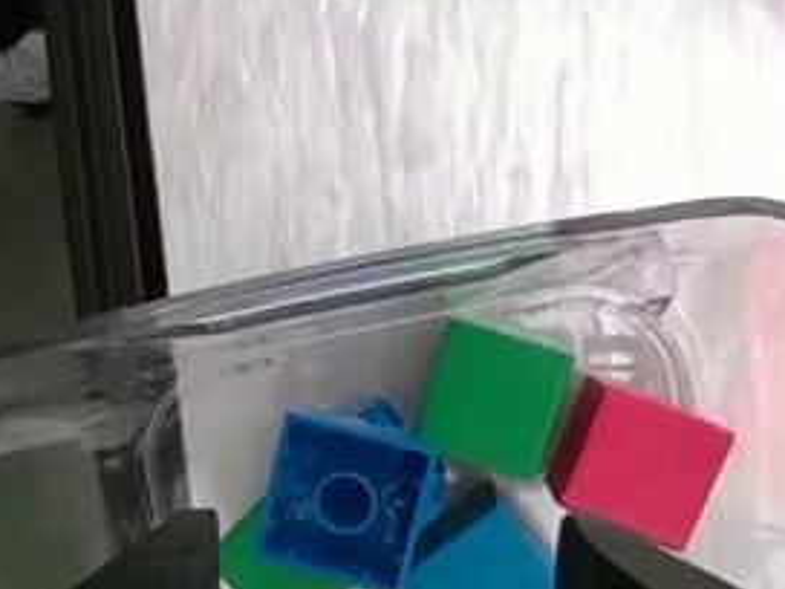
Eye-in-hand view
To correct an aim that landed on the long green block at column 500, row 379 when the red block at column 642, row 451 was the target, which way in the image should it move, left or right? right
Does the red block at column 642, row 451 sit sideways between the long green block at column 500, row 379 and the image's left edge? no
